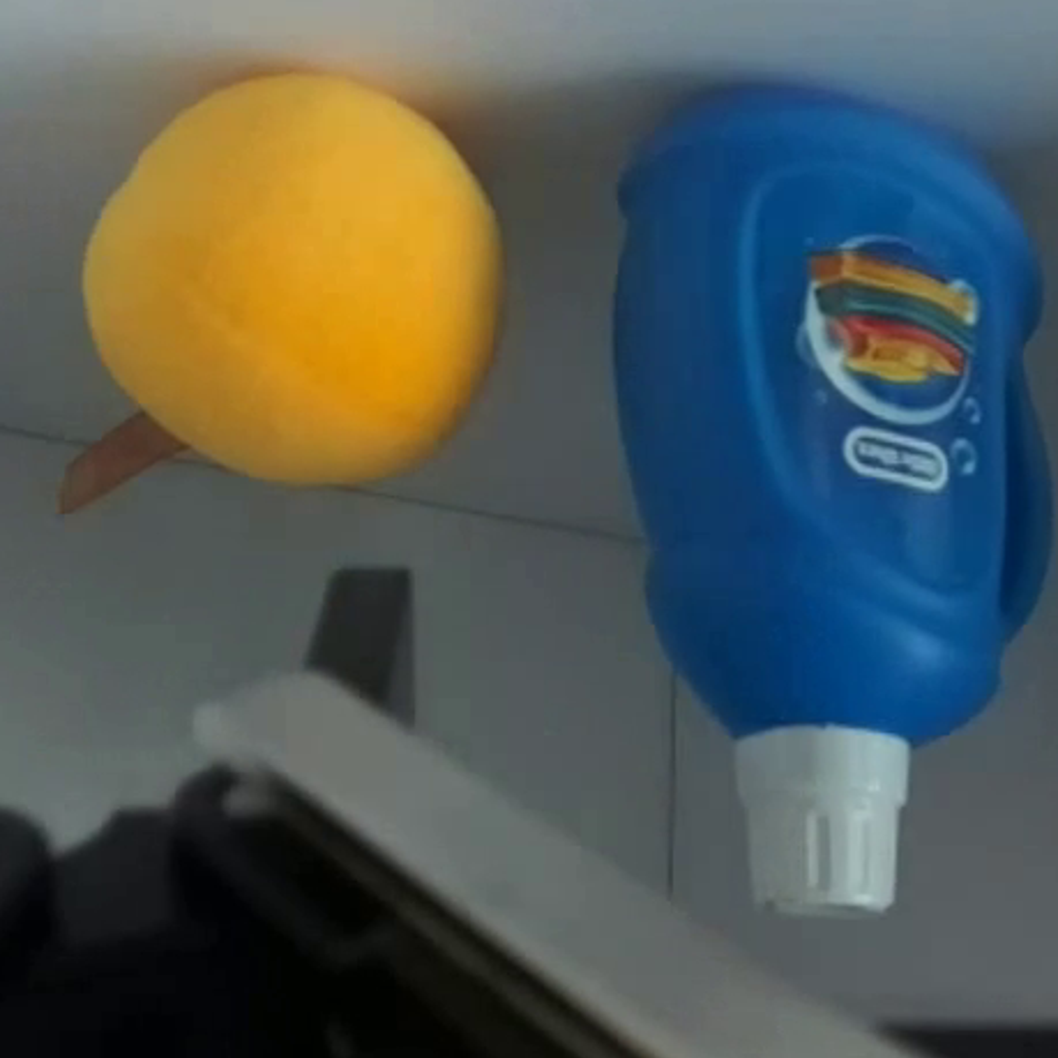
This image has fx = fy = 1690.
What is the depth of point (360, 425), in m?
0.26
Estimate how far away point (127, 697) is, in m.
0.41
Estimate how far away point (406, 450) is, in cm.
26.6
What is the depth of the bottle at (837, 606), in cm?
25.4
